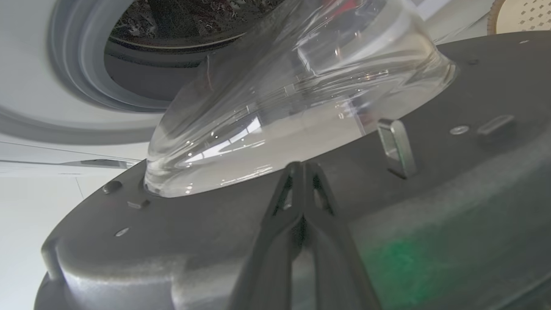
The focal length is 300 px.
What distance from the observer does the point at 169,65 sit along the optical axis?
38.5 cm

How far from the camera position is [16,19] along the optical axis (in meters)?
0.195

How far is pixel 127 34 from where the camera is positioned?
1.180ft

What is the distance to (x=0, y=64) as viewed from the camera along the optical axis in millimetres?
226
